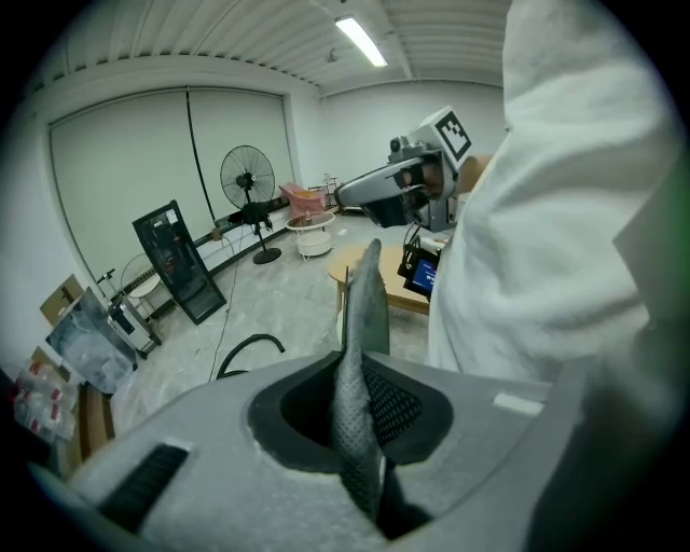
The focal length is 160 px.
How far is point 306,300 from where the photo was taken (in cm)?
145.0

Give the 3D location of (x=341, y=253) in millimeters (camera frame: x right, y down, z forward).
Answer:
(-25, -124, 1152)

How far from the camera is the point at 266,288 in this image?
5.365 feet

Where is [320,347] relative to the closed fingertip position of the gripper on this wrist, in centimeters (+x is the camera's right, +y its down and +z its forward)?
(-17.4, 47.8, 94.8)

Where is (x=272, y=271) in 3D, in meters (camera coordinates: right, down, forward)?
(-0.894, 0.000, 1.910)

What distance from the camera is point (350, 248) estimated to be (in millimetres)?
1208

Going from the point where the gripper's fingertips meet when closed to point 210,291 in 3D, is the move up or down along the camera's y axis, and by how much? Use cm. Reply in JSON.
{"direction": "down", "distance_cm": 14.6}

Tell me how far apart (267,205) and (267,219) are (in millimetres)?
415

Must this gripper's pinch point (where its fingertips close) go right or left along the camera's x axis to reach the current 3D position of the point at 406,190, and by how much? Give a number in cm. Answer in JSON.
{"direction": "right", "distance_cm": 6.6}

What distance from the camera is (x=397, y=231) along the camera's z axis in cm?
256.8

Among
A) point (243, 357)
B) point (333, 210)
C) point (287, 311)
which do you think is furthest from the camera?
point (333, 210)

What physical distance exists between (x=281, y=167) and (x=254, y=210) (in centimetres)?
121.1

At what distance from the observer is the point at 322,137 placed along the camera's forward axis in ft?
10.263

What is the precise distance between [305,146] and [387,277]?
3.409 m

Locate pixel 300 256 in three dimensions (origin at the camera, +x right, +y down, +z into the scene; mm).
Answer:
(-601, -205, 2150)

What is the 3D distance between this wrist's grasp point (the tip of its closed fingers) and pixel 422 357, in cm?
108.4

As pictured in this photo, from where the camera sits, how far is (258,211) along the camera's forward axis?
2342mm

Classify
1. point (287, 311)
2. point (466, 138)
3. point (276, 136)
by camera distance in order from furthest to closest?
1. point (276, 136)
2. point (287, 311)
3. point (466, 138)

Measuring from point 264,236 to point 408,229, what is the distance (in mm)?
2448

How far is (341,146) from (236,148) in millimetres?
2523

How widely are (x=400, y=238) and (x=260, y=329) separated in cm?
212.0

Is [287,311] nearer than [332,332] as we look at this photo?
No

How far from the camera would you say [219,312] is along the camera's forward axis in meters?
1.373

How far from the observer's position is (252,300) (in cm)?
149.2

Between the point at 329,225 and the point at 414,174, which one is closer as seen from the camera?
the point at 414,174

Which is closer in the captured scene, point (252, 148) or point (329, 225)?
point (252, 148)

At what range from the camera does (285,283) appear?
66.59 inches
